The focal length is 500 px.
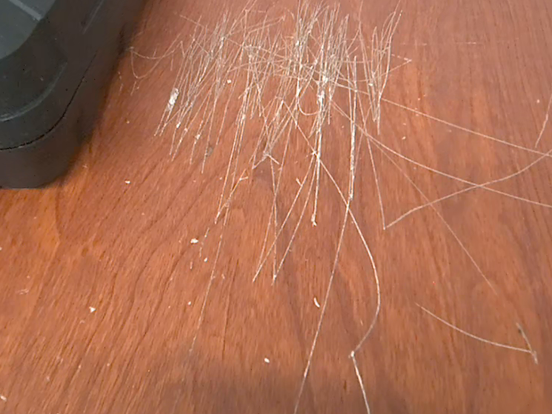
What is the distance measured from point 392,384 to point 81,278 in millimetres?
119

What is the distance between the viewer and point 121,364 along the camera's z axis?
0.555 feet

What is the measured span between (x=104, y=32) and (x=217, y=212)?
0.304 ft

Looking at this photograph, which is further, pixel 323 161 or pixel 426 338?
pixel 323 161

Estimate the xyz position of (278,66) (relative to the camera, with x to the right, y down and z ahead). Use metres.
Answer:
(0.000, -0.070, 0.265)

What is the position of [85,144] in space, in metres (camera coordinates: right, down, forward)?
(-0.088, -0.027, 0.224)

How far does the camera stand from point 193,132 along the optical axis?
234 millimetres

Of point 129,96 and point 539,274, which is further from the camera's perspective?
point 129,96

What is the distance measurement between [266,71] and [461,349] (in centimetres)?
15.6

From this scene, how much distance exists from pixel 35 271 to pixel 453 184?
0.178 meters

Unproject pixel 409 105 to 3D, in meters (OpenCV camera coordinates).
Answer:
(0.065, -0.047, 0.254)

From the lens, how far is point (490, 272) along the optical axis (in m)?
0.201

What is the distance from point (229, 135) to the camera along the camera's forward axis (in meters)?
0.234

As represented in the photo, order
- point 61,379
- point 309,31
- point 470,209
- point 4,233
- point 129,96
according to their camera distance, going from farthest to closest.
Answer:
1. point 309,31
2. point 129,96
3. point 470,209
4. point 4,233
5. point 61,379

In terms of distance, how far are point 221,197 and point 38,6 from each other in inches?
3.74

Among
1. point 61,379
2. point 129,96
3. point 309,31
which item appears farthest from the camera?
point 309,31

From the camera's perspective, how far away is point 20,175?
19.3cm

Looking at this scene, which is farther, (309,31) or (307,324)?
(309,31)

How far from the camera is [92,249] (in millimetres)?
194

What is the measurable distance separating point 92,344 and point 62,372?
13mm

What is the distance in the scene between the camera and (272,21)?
0.288m

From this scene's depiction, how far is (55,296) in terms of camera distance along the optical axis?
18.2cm

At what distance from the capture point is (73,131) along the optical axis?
0.666 feet
